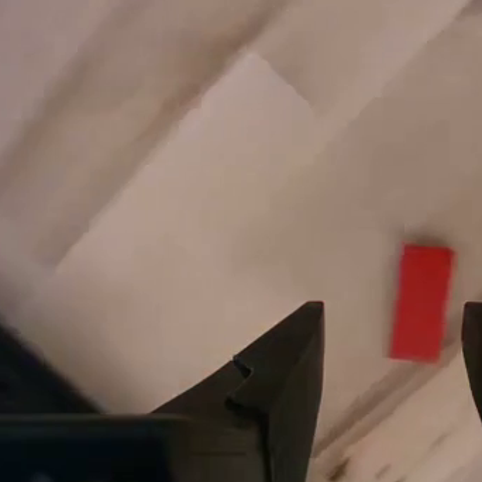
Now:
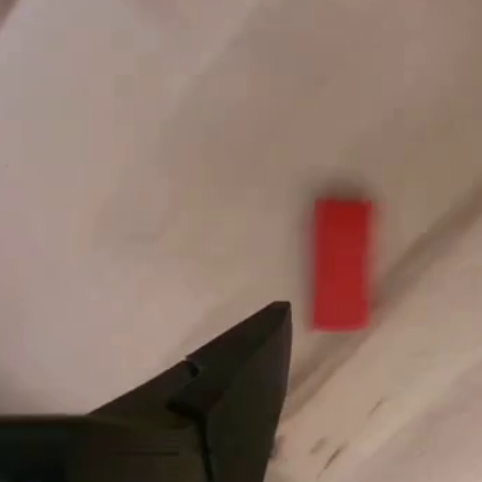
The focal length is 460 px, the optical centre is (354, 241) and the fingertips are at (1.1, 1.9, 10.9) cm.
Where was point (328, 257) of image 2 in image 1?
[410, 294]
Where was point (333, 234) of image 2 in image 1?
[415, 276]
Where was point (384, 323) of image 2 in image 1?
[453, 361]
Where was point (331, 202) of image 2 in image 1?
[418, 248]
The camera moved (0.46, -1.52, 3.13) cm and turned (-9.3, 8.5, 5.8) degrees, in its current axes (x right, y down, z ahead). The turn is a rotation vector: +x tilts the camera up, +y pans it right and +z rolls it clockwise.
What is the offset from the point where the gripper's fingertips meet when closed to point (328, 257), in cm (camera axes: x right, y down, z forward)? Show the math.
Same point in image 1: (410, 294)
Lens distortion: small
Without the rotation = (410, 294) rotated by (9.3, -8.5, -5.8) degrees = (343, 217)
Parallax in y = 217 - 257 = -40 px
Pixels from centre = 217 - 241 = -24 px
Depth = (focal length * move down - pixels from centre * move ahead) / parallax = (460 * (-1.52) - (-24) * 3.13) / (-40) = (-699.2 - (-75.12)) / (-40) = -624.08 / (-40) = 15.6 cm
Right of the camera = (x - centre x) * depth / focal length = (328 - 354) * 15.6 / 460 = -0.9 cm
Down from the camera = (y - centre y) * depth / focal length = (257 - 241) * 15.6 / 460 = 0.5 cm
Offset = (right, down, depth) - fingertips = (-0.9, 0.5, 15.6) - (1.1, 1.9, 10.9) = (-2.0, -1.4, 4.7) cm
Would the fingertips close on that exact spot? no
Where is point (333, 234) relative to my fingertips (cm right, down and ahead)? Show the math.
Same point in image 1: (415, 276)
Lens distortion: small
Without the rotation = (415, 276) rotated by (9.3, -8.5, -5.8) degrees = (346, 198)
Parallax in y = 198 - 234 = -36 px
Pixels from centre = 198 - 241 = -43 px
Depth = (focal length * move down - pixels from centre * move ahead) / parallax = (460 * (-1.52) - (-43) * 3.13) / (-36) = (-699.2 - (-134.59)) / (-36) = -564.61 / (-36) = 15.7 cm
Right of the camera = (x - centre x) * depth / focal length = (333 - 354) * 15.7 / 460 = -0.7 cm
Down from the camera = (y - centre y) * depth / focal length = (234 - 241) * 15.7 / 460 = -0.2 cm
Offset = (right, down, depth) - fingertips = (-0.7, -0.2, 15.7) - (1.1, 1.9, 10.9) = (-1.8, -2.1, 4.8) cm
Would the fingertips close on that exact spot? no
